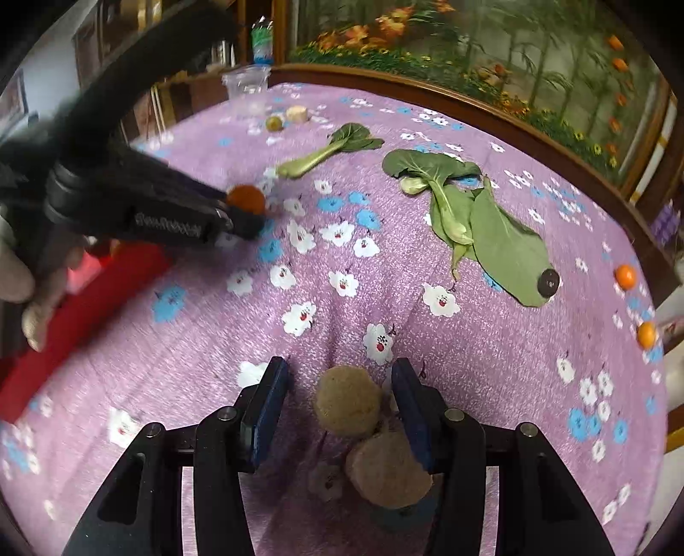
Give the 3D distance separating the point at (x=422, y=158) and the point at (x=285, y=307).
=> 22.5 centimeters
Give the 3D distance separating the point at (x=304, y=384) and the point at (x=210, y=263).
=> 10.5 centimeters
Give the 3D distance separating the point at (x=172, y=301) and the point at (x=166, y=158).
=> 25.1 centimeters
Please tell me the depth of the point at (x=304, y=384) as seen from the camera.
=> 12.3 centimeters
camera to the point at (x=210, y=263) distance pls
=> 16.4 centimeters
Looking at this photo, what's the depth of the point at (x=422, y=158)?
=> 25.1 centimeters
